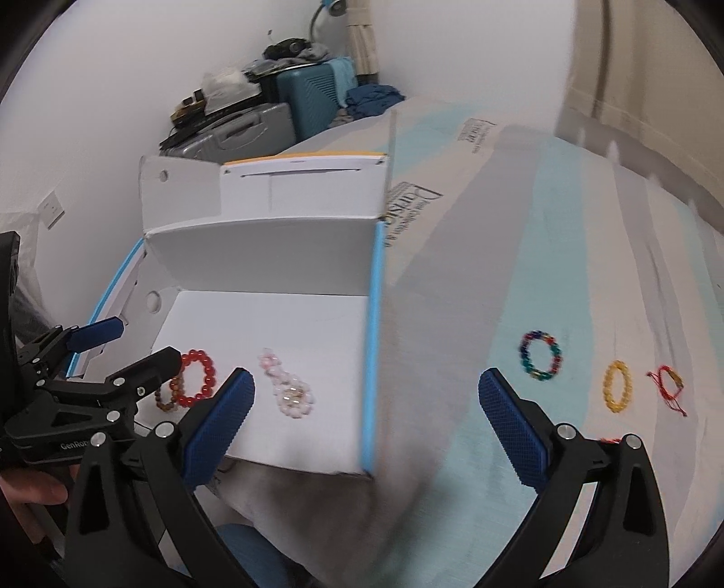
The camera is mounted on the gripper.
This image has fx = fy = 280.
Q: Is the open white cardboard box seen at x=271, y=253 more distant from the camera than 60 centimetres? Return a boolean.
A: false
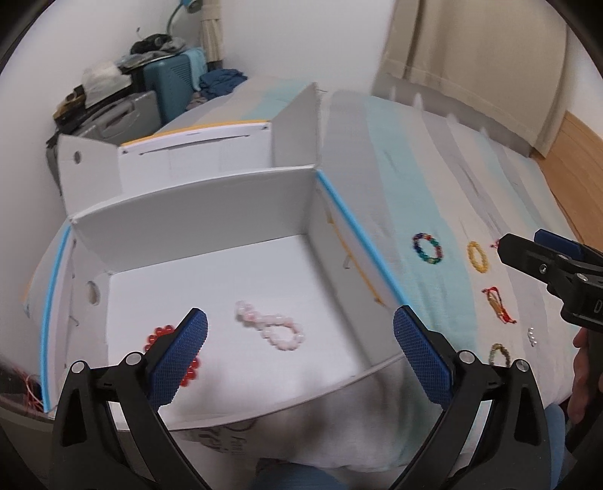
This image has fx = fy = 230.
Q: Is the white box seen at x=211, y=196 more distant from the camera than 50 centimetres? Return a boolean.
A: false
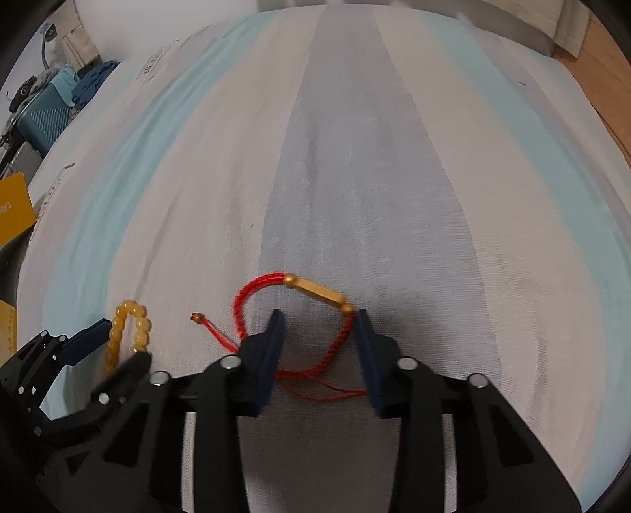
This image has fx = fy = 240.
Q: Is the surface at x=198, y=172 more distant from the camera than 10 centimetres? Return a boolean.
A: true
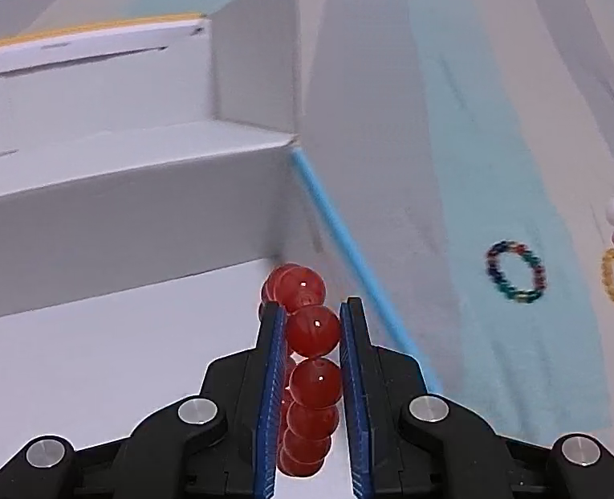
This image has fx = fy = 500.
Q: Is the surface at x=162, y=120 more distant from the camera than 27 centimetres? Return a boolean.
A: true
